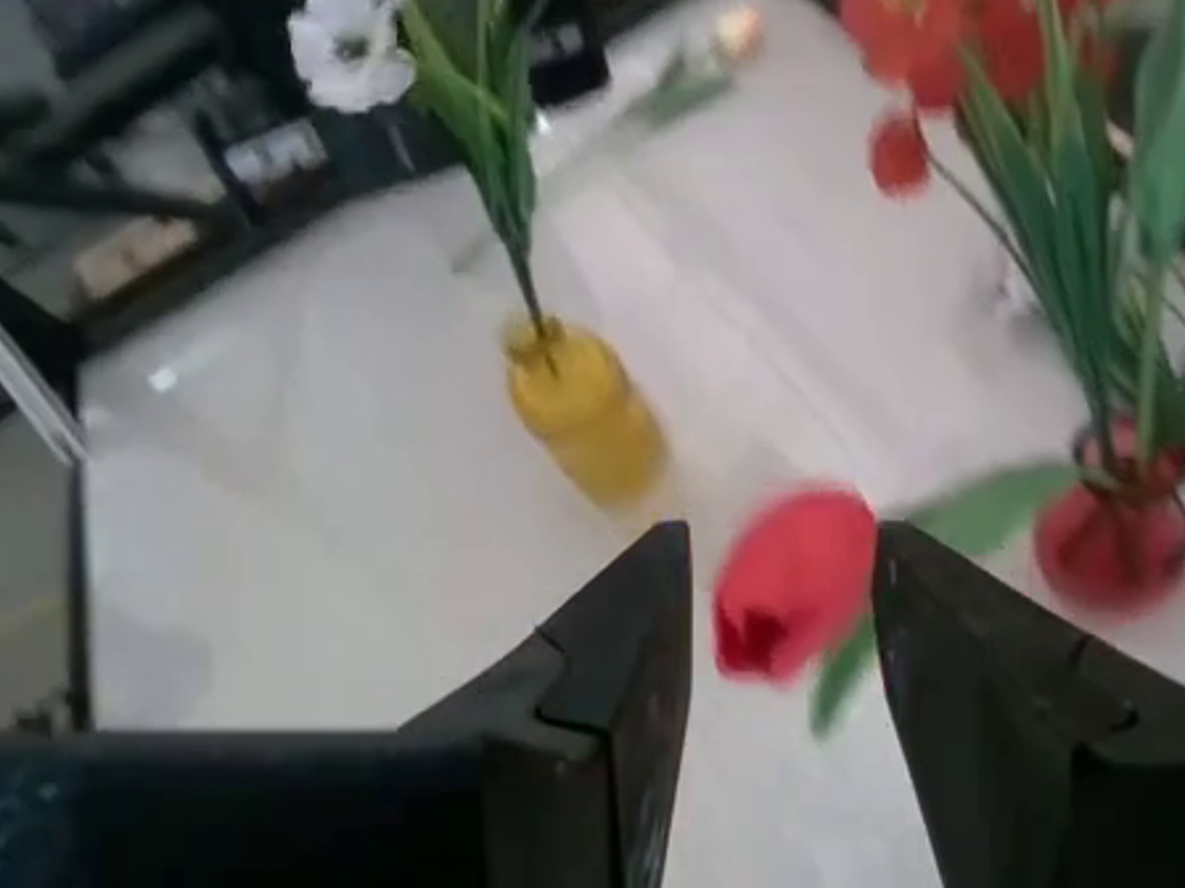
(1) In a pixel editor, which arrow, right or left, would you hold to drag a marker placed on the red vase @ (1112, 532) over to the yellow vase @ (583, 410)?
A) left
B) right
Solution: A
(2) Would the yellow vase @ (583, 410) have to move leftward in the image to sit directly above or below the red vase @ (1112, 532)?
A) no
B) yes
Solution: A
